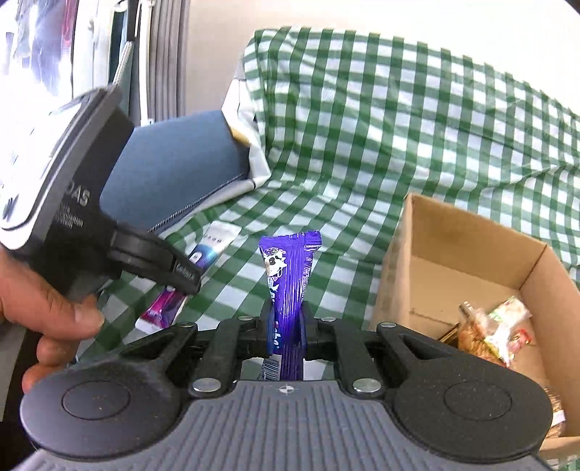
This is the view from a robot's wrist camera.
Determine the additional camera distance of the box @ (471,236) over the purple wrapper @ (290,268). Give it in centimeters. A rough figure will do. Answer: about 22 centimeters
Is the spot at pixel (97,339) or the spot at pixel (388,124) the nearer one? Answer: the spot at pixel (97,339)
Quick one: depth of the spot at pixel (218,346)? Give it in centimeters. A rough figure will do. Answer: about 7 centimeters
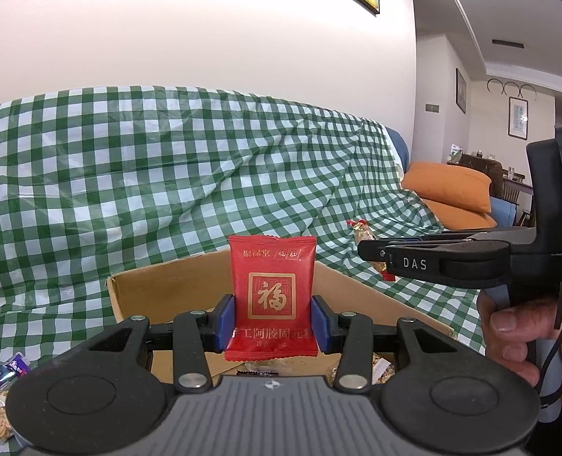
Determine the additional camera distance of the cardboard box @ (164,289) over the red packet @ (272,300). Give it in centimeters. A rough figure will do. Answer: about 22 centimeters
Is the spot at pixel (111,355) or the spot at pixel (366,99) the nearer one? Answer: the spot at pixel (111,355)
Quick one: depth of the spot at pixel (266,86)? Give it in centimeters. A rough figure will do. Answer: about 86 centimeters
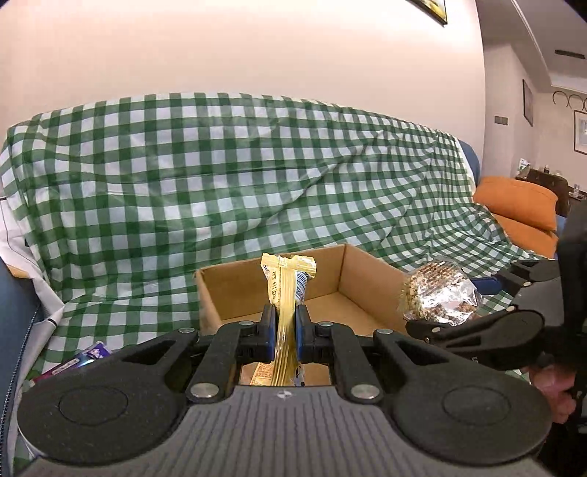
Determine the additional camera distance of the spot at pixel (507,261) over the spot at pixel (219,38). Give it in centimeters. A rough figure will do. Answer: about 13 centimeters
Is the spot at pixel (231,349) or the yellow wrapper @ (284,294) the nearer one? Answer: the spot at pixel (231,349)
Quick one: depth of the spot at pixel (423,310)? Give it in centimeters. A rough figure will do. Answer: about 22 centimeters
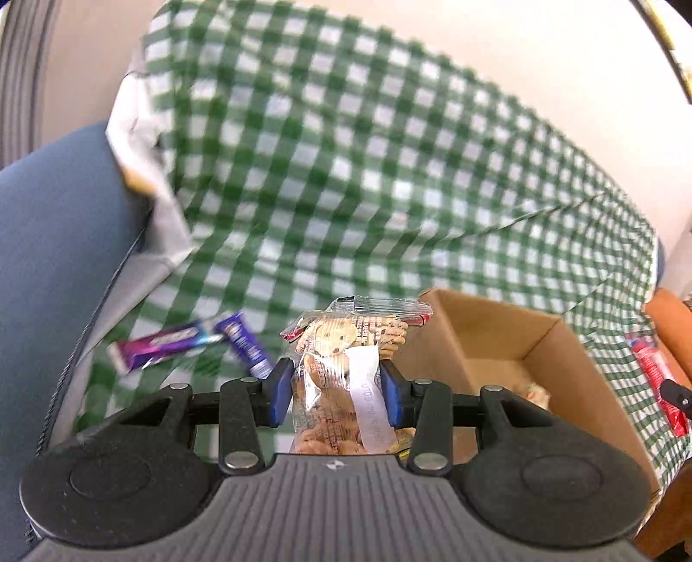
Is the green checked cloth @ (346,172) or the spot at pixel (114,329) the nearer one? Answer: the spot at pixel (114,329)
Quick one: depth of the open cardboard box @ (497,346)? Give it in centimeters. A rough figure will do. Answer: about 44 centimeters
